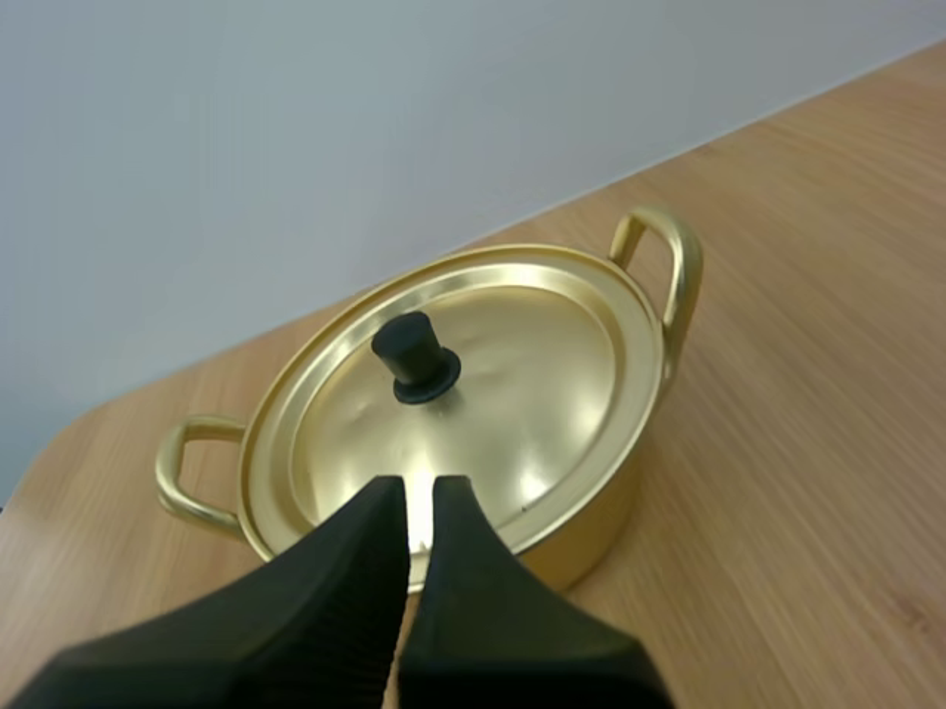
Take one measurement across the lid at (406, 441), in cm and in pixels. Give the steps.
Physical size ≈ 15.9 cm
Endpoints: (243, 523), (655, 317)
Size in pixels = sqrt((655 - 243)^2 + (523 - 317)^2) = 461 px
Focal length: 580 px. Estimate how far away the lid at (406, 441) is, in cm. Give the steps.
Depth = focal length * physical size / size in pixels = 580 * 15.9 / 461 = 20.0 cm
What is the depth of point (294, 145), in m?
0.371
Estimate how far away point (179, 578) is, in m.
0.296
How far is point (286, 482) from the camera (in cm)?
21.5
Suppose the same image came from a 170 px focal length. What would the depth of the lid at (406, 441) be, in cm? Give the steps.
Depth = focal length * physical size / size in pixels = 170 * 15.9 / 461 = 5.9 cm
